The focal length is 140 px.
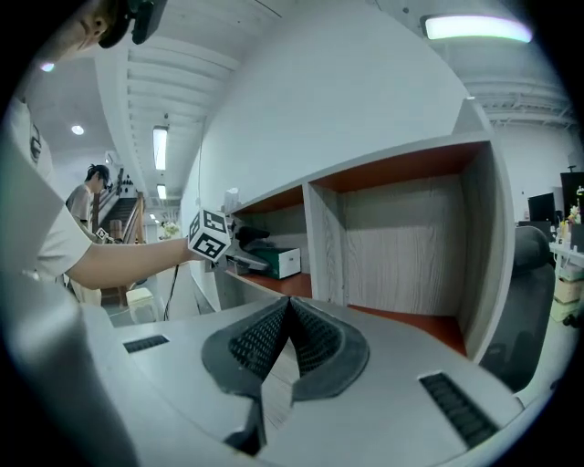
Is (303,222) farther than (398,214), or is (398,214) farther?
(303,222)

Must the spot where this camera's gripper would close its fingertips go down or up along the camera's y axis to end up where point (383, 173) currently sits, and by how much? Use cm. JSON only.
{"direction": "up", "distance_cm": 14.5}

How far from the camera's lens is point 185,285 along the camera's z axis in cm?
100.4

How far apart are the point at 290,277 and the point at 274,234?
0.18 metres

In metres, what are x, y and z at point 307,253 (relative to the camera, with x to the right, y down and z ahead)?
(0.045, 0.064, 0.400)

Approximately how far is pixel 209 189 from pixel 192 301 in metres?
1.06

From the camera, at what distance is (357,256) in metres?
0.29

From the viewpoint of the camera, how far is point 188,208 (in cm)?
237.2

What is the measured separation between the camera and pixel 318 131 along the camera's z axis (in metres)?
0.34

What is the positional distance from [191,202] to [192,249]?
96.32 inches

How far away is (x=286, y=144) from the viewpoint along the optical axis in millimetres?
432

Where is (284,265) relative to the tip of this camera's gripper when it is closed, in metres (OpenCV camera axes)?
(-0.013, 0.041, 0.261)

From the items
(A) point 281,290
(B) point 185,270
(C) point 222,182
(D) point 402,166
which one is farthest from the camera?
(B) point 185,270

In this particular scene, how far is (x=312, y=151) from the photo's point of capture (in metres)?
0.36

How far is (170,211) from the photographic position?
4.53 m

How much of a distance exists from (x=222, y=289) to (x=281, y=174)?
0.67 meters

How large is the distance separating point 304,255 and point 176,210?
6.53 metres

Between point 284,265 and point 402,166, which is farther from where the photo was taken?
point 284,265

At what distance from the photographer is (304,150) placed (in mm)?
383

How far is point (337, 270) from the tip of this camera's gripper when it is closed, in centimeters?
19.5

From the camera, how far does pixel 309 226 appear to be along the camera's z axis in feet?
0.72

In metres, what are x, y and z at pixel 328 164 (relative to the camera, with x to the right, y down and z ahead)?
(0.097, -0.174, 0.332)

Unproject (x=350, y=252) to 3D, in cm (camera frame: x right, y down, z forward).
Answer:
(13.8, 4.9, 30.5)

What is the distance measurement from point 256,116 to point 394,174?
2.268 ft

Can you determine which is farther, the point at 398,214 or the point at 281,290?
the point at 281,290

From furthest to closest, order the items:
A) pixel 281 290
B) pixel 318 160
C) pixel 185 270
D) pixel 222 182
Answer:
pixel 185 270 > pixel 222 182 > pixel 318 160 > pixel 281 290

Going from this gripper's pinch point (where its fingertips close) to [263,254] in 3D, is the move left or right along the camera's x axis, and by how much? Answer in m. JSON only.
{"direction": "left", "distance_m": 0.075}
